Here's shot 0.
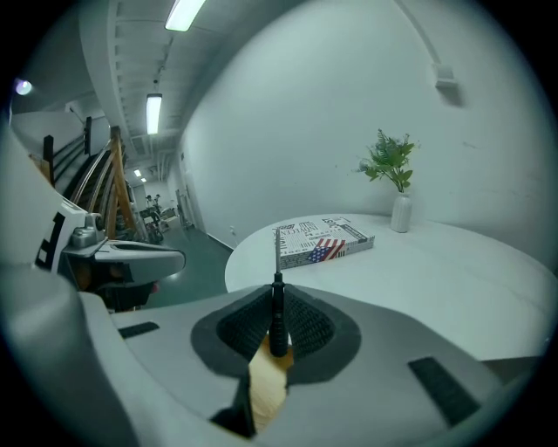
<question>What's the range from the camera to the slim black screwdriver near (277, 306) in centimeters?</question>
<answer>10.2</answer>
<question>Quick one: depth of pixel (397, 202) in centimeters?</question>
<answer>34.0</answer>
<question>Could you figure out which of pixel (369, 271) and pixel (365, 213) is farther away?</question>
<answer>pixel (365, 213)</answer>
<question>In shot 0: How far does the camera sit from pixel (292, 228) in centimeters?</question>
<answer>41.1</answer>
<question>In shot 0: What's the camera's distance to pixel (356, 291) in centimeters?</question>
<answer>19.7</answer>
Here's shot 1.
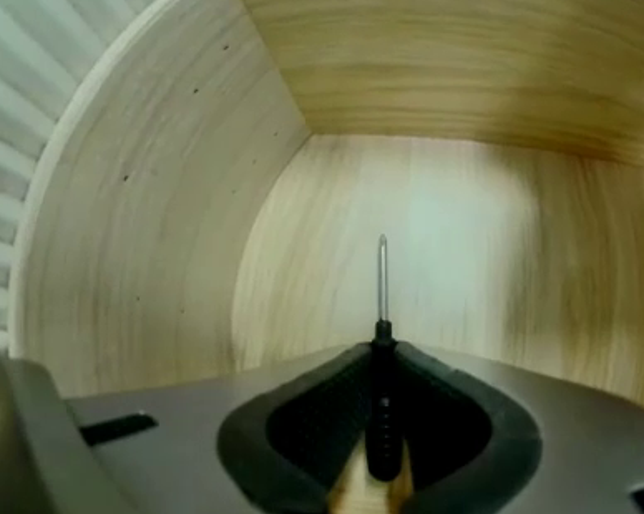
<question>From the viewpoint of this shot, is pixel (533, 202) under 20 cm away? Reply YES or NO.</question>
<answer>YES</answer>
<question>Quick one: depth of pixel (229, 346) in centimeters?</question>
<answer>13.6</answer>
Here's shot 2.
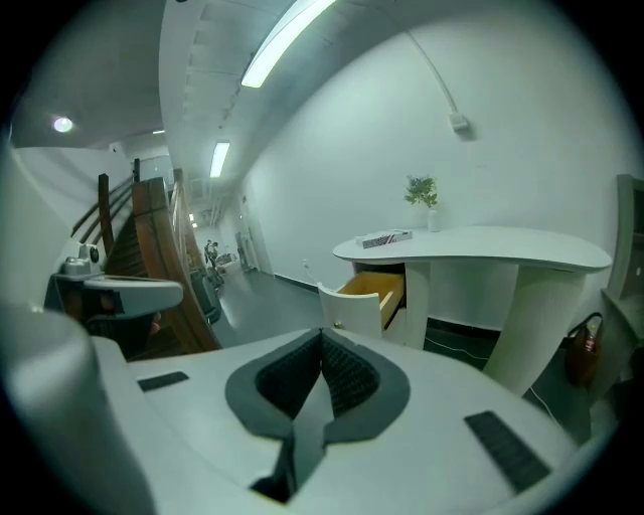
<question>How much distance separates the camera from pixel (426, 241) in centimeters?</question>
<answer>55.2</answer>
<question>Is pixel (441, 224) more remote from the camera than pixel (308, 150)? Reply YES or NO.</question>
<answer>NO</answer>
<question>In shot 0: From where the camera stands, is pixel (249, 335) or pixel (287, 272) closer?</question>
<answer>pixel (249, 335)</answer>
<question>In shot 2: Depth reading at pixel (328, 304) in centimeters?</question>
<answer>49.7</answer>
